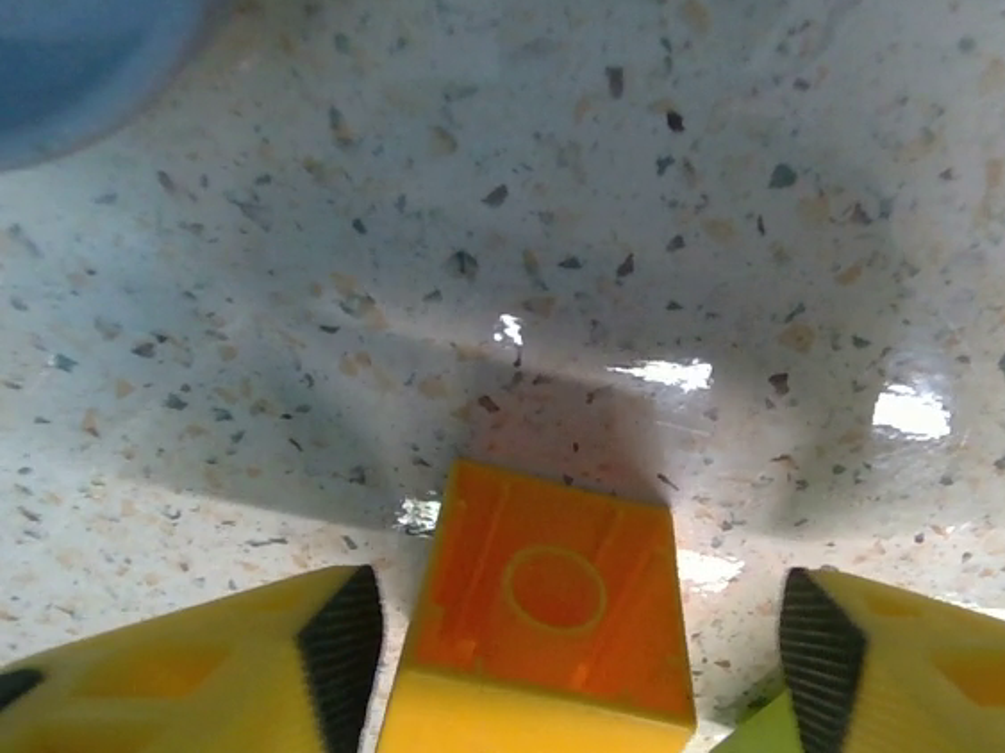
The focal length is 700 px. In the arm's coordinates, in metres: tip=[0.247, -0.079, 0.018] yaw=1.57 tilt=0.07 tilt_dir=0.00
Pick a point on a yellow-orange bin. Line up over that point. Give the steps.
Yellow-orange bin: at (545, 670)
Going straight down, the gripper lands at: (580, 603)
Error right in the picture ≈ -0.003 m
Error up in the picture ≈ 0.013 m (as if seen from straight overhead; perspective puts the point's pixel below the landing spot)
Picture right, in the arm's axes = (cos(yaw), sin(yaw)) = (cos(1.57), sin(1.57)) = (0.001, 1.000)
Picture up, in the arm's axes = (-sin(yaw), cos(yaw)) = (-1.000, 0.001)
Move = error right × picture right + error up × picture up = -0.003 × (0.001, 1.000) + 0.013 × (-1.000, 0.001) = (-0.013, -0.003) m
New position = tip + move = (0.247, -0.079) + (-0.013, -0.003) = (0.234, -0.082) m
Length of the move = √((-0.013)² + (-0.003)²) = 0.013 m
Lined up before the move (within 0.02 m)? 0.013 < 0.02, so yes
